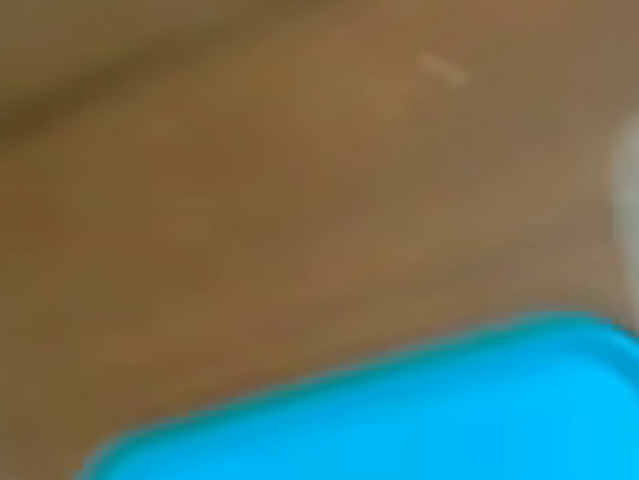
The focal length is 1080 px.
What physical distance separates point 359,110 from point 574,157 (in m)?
0.11

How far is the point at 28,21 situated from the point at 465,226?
24.2cm

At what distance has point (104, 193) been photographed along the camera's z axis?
59.7 centimetres

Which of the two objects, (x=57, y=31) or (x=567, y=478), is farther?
(x=57, y=31)

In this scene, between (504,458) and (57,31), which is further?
(57,31)

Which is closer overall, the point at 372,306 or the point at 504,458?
the point at 504,458

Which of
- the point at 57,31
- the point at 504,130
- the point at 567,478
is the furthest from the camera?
the point at 57,31

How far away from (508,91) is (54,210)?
27.2cm

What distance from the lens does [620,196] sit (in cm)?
44.5

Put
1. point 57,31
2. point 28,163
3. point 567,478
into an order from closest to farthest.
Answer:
point 567,478, point 57,31, point 28,163

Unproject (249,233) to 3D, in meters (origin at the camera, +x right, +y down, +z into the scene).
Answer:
(-0.035, -0.003, 0.538)

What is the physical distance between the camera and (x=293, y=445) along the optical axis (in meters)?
0.49

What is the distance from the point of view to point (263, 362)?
0.51 m

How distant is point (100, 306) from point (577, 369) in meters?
0.27

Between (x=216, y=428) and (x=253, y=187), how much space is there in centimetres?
12.3

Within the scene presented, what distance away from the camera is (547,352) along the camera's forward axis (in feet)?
1.44

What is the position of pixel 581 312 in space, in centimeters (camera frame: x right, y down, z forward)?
(10.6, 3.0, 43.8)

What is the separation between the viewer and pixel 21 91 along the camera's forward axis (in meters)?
0.61

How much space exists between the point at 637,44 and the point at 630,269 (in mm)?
97

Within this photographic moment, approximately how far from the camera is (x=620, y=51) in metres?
0.46

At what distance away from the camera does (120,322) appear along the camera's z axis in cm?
56.7

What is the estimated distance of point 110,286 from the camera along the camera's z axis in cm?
57.7

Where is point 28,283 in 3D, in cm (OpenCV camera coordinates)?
(-16.7, 2.5, 61.0)
